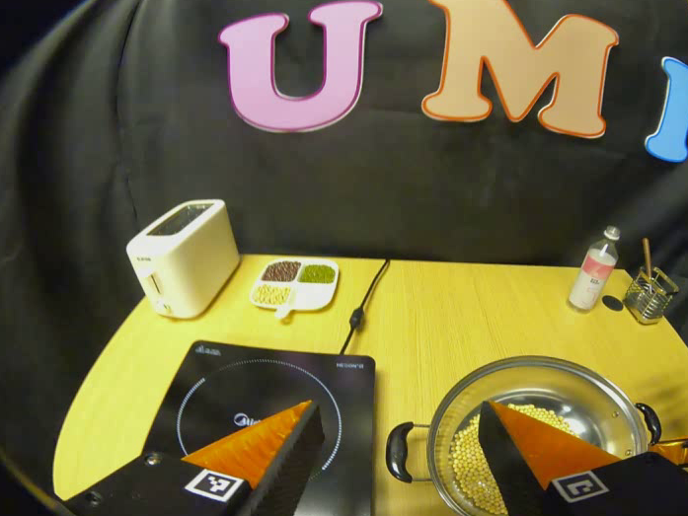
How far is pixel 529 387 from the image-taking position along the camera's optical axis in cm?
31.5

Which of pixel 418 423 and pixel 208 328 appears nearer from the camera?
pixel 418 423

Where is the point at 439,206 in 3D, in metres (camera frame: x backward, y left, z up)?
(-0.579, -0.181, 0.114)

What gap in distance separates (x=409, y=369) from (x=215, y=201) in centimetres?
51.0

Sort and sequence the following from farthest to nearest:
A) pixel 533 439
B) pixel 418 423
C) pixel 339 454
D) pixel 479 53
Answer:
pixel 479 53 → pixel 418 423 → pixel 339 454 → pixel 533 439

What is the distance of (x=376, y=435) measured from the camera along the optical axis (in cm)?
32.4

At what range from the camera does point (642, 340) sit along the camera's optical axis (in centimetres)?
38.2

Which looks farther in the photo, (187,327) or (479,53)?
(187,327)

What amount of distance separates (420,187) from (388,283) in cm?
21.6

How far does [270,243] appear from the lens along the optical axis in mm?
689

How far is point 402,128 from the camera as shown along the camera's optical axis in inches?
19.78

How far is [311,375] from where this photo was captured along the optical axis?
363 millimetres

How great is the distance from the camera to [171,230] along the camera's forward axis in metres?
0.526

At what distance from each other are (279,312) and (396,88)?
1.540 ft

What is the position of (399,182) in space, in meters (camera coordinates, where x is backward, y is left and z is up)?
(-0.564, -0.098, 0.161)

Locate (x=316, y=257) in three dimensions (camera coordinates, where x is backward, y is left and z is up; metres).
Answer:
(-0.694, 0.062, 0.003)

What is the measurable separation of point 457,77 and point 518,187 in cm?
26.6

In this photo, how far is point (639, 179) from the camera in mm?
438

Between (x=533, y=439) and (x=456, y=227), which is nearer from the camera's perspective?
(x=533, y=439)

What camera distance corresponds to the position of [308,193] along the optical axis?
0.608 metres

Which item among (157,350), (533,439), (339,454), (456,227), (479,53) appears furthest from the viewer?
(456,227)

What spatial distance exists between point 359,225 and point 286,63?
0.391 meters

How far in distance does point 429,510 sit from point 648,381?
436 millimetres
